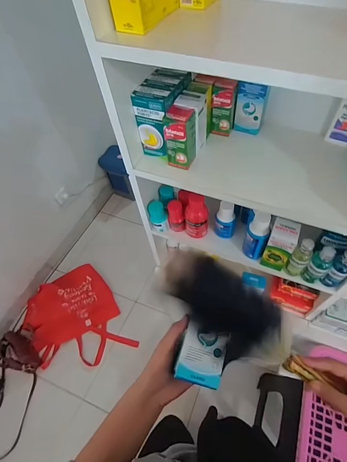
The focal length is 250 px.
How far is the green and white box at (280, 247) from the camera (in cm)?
55.6
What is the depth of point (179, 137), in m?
0.443
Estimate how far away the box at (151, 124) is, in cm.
47.4
